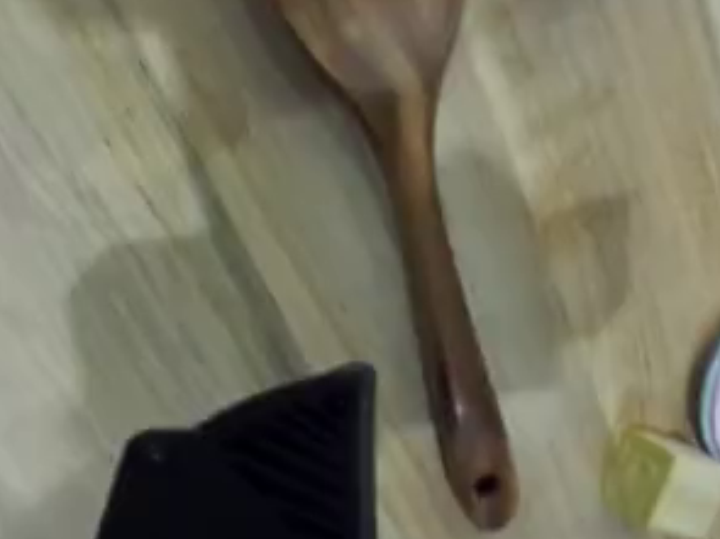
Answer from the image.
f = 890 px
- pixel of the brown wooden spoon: (408, 137)
